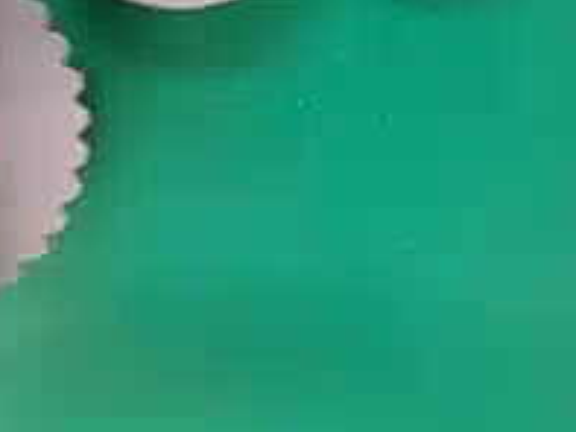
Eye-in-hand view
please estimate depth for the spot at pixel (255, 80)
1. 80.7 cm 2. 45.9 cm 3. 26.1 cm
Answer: 3
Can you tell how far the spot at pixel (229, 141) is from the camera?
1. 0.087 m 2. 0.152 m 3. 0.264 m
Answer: 3
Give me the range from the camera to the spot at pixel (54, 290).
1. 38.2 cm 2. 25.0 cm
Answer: 2
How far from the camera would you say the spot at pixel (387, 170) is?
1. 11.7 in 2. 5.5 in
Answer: 1
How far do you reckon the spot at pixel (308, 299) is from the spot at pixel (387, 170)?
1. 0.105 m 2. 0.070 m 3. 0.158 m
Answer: 2
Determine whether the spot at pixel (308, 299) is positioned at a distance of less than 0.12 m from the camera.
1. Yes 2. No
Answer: 2
